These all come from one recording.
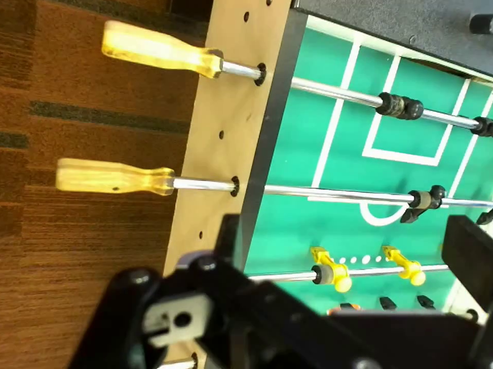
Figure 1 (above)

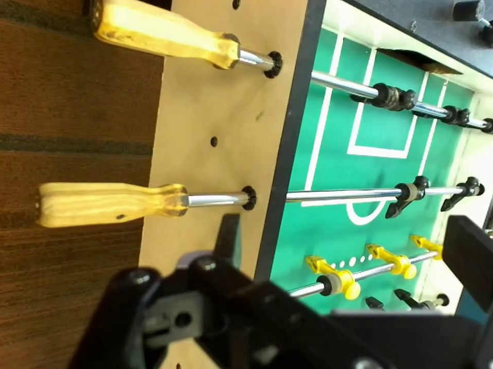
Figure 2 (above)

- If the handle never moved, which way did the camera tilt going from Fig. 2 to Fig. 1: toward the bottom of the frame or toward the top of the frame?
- toward the bottom of the frame
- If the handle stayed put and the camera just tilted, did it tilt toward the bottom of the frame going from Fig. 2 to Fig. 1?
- yes
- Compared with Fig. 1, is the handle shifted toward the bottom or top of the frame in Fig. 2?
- bottom
